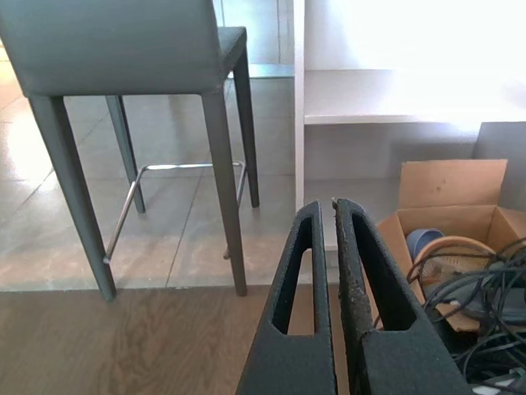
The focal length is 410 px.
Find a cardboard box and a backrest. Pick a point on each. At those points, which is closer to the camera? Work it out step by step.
Cardboard box: at (449, 188), depth ≈ 92.0 cm
Backrest: at (98, 45), depth ≈ 69.3 cm
Comparison: 69.3 < 92.0
Closer: backrest
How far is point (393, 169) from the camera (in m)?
1.25
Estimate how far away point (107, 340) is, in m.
0.94
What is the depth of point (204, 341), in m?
0.93
